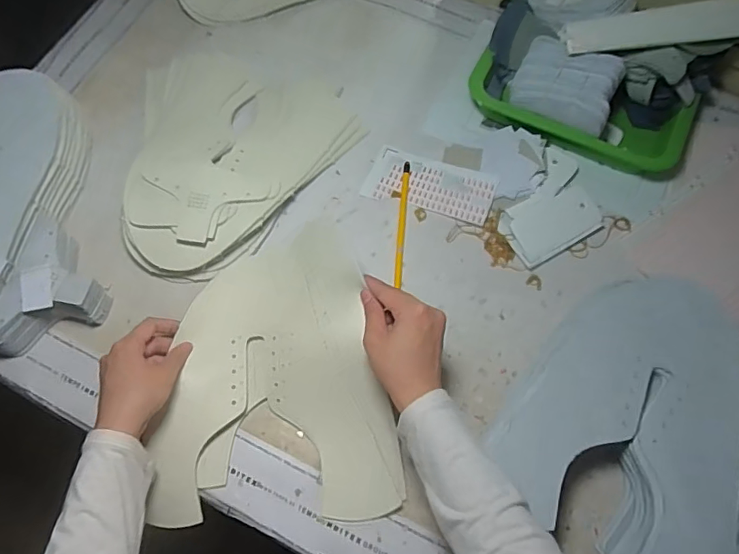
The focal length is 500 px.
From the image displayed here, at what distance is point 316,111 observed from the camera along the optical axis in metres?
0.64

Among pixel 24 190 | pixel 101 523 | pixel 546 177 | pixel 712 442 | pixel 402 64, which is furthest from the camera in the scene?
pixel 402 64

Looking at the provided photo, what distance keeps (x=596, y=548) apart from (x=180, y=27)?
2.564 feet

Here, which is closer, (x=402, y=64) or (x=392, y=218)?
(x=392, y=218)

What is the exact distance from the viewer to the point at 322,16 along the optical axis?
0.71 metres

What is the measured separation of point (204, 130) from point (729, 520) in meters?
0.65

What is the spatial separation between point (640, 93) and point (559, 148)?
11.2 centimetres

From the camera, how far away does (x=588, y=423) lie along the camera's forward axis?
461 mm

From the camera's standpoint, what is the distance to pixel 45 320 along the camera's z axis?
0.51 metres

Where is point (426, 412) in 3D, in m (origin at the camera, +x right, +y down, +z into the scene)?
(0.044, 0.105, 0.386)

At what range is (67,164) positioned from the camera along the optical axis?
1.855ft

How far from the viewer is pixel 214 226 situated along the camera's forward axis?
20.72 inches

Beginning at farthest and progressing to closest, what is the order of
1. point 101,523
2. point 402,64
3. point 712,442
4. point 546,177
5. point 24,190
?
1. point 402,64
2. point 546,177
3. point 24,190
4. point 712,442
5. point 101,523

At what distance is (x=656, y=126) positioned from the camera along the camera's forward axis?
2.105 ft

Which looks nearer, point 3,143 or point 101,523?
point 101,523

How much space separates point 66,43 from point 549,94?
0.62 metres

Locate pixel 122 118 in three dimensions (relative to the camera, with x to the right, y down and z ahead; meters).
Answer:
(-0.302, -0.194, 0.613)

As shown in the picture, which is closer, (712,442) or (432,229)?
(712,442)

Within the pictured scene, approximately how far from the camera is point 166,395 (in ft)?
1.43

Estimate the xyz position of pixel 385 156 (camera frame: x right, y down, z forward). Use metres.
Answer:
(0.019, -0.147, 0.624)

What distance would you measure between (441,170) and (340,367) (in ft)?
0.91

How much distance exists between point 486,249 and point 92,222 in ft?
1.49

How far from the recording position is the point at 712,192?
626mm
